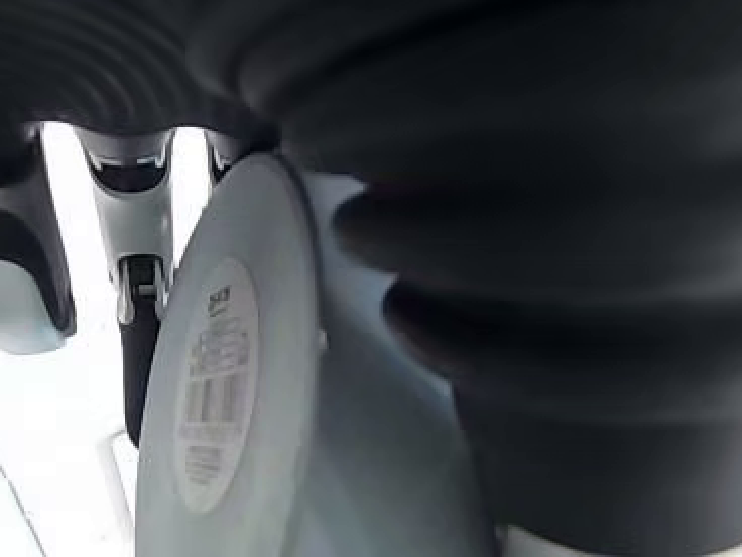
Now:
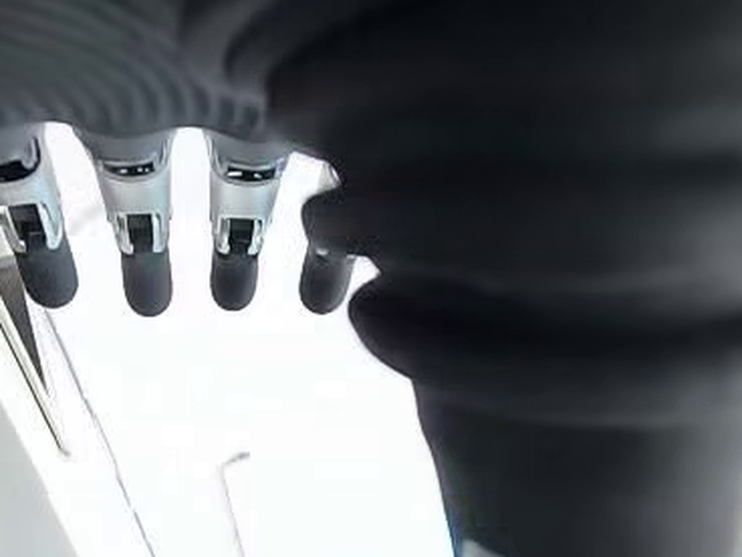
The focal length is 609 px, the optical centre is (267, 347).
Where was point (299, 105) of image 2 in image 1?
on the gripper
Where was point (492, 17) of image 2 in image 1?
on the gripper
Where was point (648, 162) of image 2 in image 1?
on the gripper
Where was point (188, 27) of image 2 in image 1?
on the gripper
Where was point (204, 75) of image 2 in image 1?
on the gripper
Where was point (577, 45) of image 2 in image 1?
on the gripper
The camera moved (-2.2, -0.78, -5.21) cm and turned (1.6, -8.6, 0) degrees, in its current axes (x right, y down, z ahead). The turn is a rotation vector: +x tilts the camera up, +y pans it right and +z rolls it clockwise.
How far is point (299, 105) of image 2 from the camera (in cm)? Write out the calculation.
In image 1: it moves with the camera, so can't triangulate
Estimated depth ≈ 6.1 cm
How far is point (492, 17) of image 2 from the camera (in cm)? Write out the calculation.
In image 1: it moves with the camera, so can't triangulate
Estimated depth ≈ 4.4 cm
